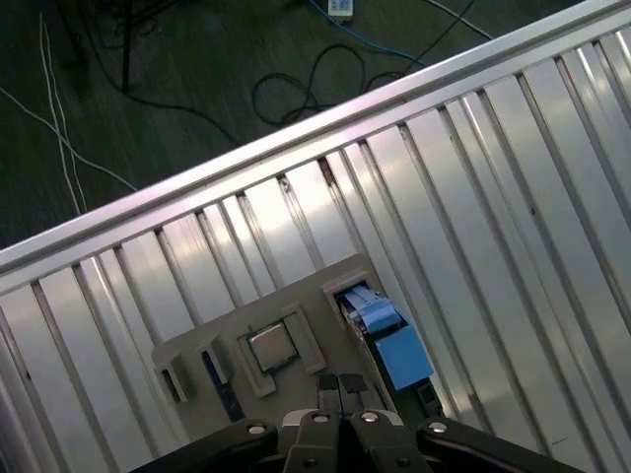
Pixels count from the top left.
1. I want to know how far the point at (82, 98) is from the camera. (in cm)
118.9 centimetres
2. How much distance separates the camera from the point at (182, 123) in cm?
119.0 centimetres
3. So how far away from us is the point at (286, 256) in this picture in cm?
35.0 centimetres
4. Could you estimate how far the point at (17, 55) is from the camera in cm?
118.7 centimetres
